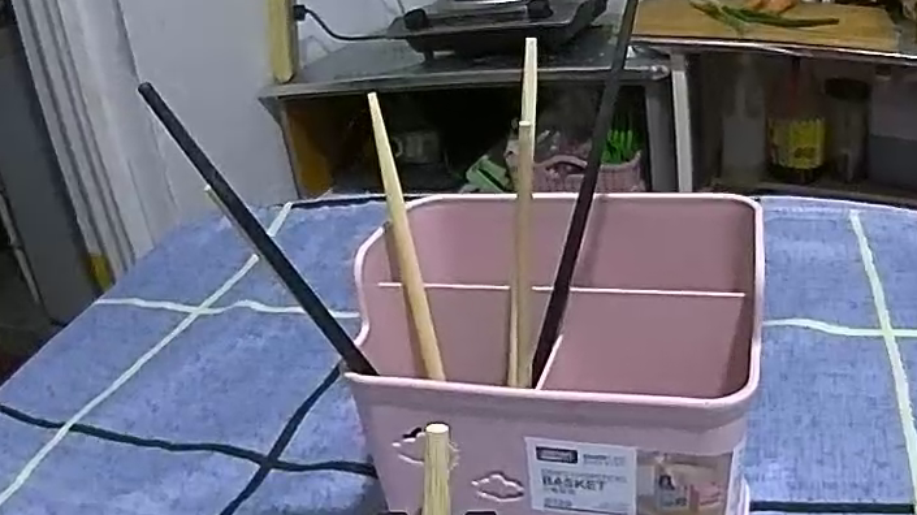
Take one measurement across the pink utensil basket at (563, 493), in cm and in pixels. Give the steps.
Actual span ≈ 13.6 cm
Edges: (353, 389), (748, 415)
Span in pixels = sqrt((748 - 353)^2 + (415 - 389)^2) = 396 px
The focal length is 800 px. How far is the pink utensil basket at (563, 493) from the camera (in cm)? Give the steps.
Distance from the camera = focal length * actual span / span in pixels = 800 * 13.6 / 396 = 27.5 cm
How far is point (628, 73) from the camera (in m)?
1.119
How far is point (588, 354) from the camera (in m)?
0.295
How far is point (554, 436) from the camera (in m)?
0.265
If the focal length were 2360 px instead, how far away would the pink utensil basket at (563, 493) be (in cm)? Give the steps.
Distance from the camera = focal length * actual span / span in pixels = 2360 * 13.6 / 396 = 81.1 cm
